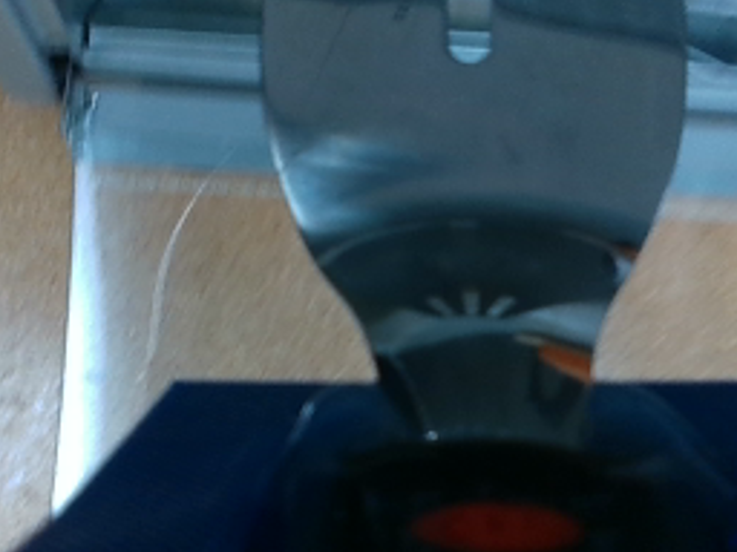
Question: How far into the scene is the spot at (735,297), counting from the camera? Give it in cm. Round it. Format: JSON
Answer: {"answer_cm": 36}

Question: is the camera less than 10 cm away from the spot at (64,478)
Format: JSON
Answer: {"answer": false}

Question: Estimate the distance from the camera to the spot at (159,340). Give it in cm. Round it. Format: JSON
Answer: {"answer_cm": 34}

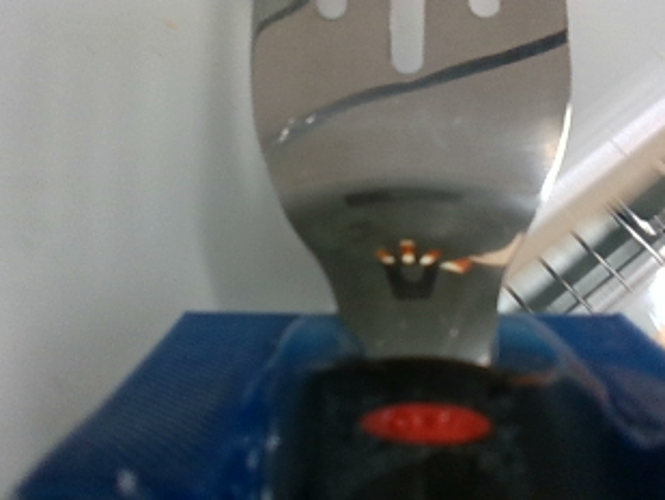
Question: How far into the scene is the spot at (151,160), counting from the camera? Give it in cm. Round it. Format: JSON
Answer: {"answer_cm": 16}

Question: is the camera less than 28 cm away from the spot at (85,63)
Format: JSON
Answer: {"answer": true}

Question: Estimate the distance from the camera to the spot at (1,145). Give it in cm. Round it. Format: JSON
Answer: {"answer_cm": 16}

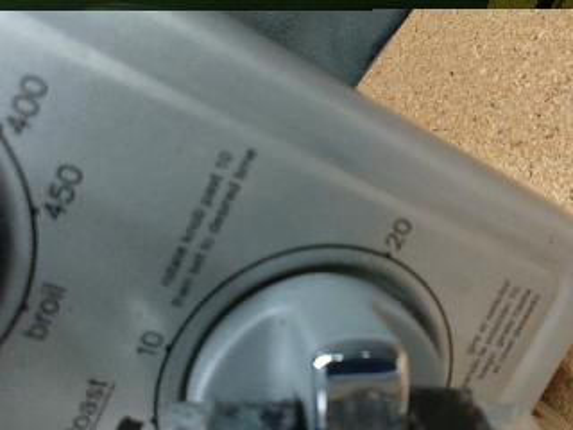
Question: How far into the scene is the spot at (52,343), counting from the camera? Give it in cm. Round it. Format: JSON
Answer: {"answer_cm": 6}

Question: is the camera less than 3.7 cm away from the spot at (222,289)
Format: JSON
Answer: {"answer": false}

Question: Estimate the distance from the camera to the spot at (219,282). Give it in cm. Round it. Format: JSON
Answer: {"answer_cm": 7}

